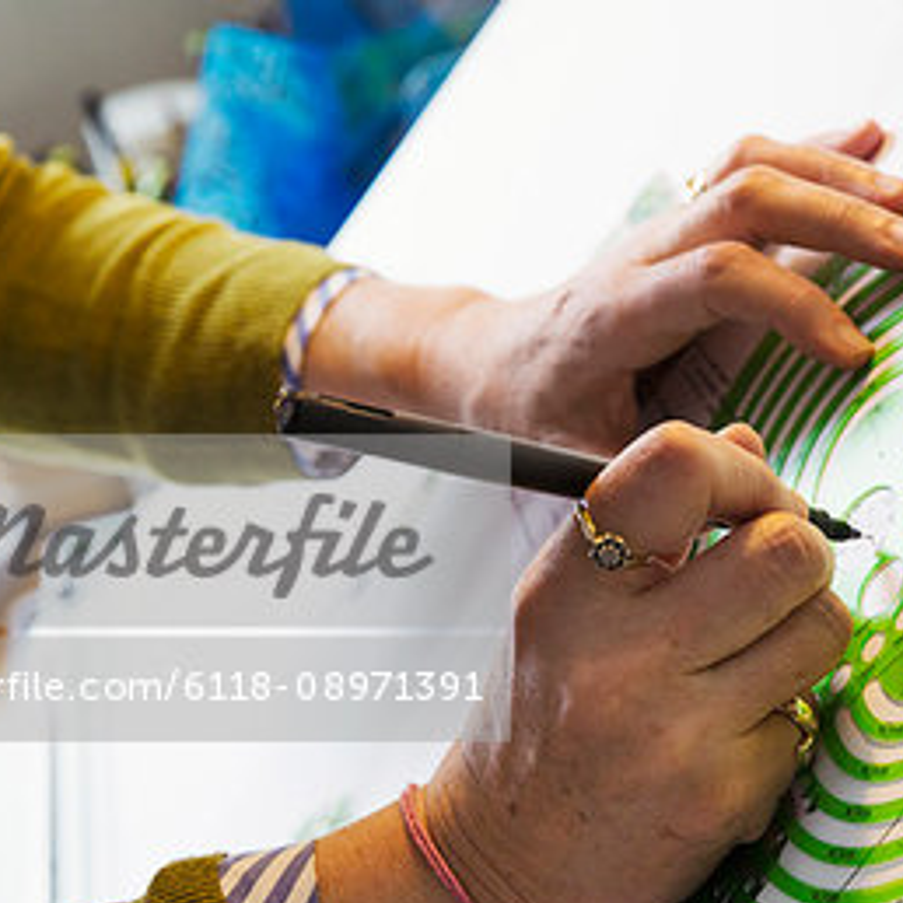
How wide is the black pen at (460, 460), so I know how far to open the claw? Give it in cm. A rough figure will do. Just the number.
1
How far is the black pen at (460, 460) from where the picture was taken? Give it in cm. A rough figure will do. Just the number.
52
